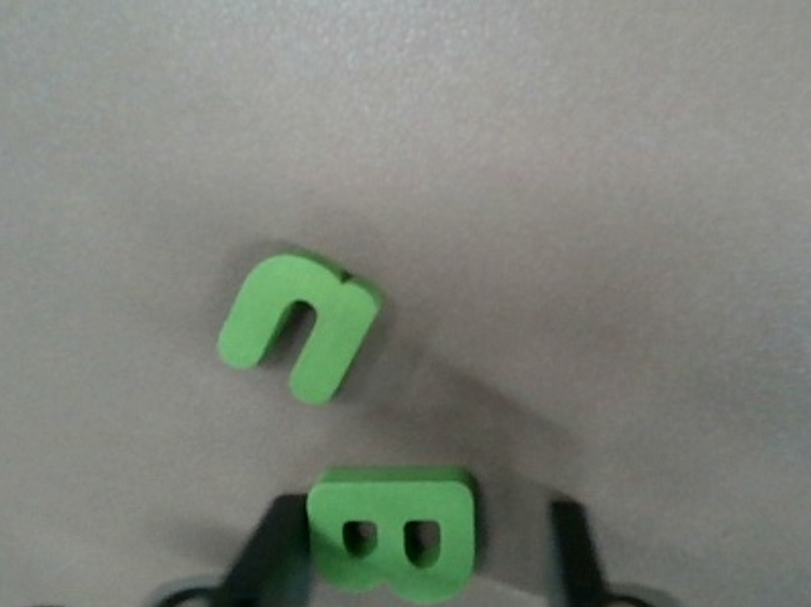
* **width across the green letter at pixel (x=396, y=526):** 3.1 cm
